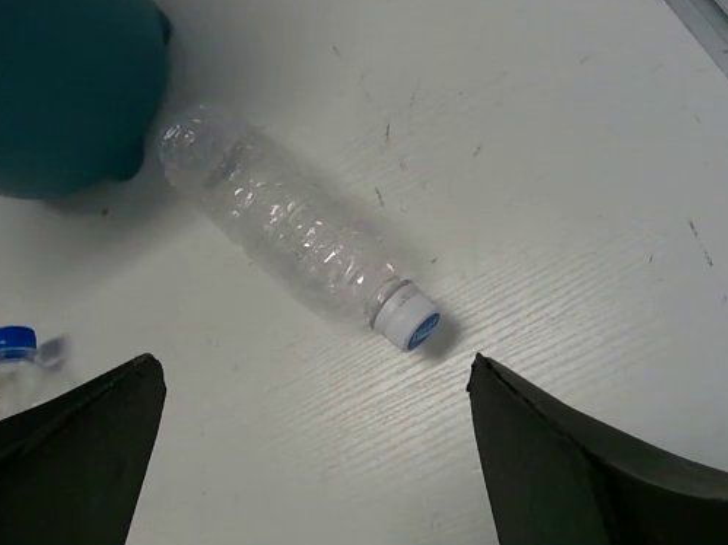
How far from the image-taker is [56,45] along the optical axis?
13.41 inches

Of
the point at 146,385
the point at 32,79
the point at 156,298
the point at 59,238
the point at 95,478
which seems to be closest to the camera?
the point at 95,478

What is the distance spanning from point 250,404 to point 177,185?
15.0 centimetres

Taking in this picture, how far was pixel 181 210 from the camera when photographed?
41.6cm

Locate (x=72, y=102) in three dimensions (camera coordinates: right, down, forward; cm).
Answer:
(-18.9, -11.0, 36.7)

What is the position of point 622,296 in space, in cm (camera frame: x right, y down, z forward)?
(13.0, 1.2, 29.3)

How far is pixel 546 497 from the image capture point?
9.5 cm

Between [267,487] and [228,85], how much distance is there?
0.289 m

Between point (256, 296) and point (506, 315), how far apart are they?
0.526 ft

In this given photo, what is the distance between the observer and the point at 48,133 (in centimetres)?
36.8

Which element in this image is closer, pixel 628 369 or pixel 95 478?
pixel 95 478

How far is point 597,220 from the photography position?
1.009 feet

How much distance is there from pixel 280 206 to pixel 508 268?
5.47 inches

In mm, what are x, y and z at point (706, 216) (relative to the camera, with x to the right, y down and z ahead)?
(169, -27, 289)

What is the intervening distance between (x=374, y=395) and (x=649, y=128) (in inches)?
8.14

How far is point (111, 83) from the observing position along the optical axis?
38.5 centimetres

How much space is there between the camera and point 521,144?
1.098 feet

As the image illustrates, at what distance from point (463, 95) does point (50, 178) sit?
292 millimetres

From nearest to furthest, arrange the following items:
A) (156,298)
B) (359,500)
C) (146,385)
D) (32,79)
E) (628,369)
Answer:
(146,385)
(628,369)
(359,500)
(32,79)
(156,298)

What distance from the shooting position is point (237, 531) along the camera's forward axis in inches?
13.11

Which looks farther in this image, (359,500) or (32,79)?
(32,79)

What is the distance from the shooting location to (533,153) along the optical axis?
33.1 centimetres

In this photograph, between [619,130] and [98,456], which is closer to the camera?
[98,456]
